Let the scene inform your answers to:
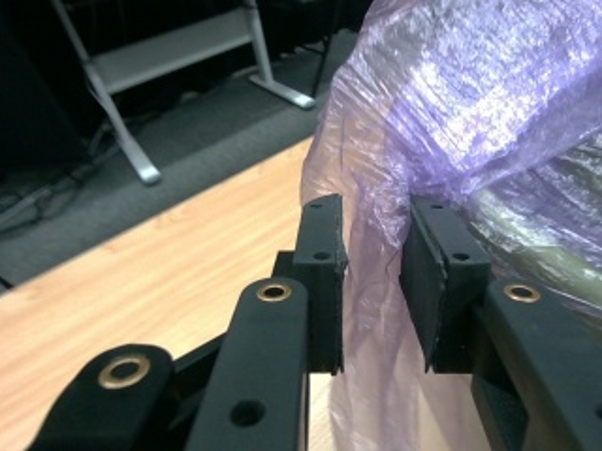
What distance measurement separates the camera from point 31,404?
11.80 inches

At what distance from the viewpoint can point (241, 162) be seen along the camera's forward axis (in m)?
1.66

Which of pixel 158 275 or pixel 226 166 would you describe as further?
pixel 226 166

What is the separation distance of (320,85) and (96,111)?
1.01 meters

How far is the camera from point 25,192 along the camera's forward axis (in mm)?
1706

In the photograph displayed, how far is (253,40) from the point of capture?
1971 mm

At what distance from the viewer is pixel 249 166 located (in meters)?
1.64

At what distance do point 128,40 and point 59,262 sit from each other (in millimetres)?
1000

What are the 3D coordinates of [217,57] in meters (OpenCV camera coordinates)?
(-0.420, -0.857, 2.121)

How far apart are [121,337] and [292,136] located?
150.0 centimetres

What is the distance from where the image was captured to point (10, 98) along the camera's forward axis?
1.41m

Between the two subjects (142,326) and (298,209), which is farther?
(298,209)

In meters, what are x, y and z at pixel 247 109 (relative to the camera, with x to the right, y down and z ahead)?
(-0.250, -0.553, 1.982)

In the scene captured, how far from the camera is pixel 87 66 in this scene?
161.3 centimetres

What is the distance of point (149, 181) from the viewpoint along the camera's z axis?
1.63m

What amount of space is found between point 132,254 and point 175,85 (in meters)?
1.90

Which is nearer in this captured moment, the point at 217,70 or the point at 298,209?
the point at 298,209

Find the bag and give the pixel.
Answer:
[523,113]
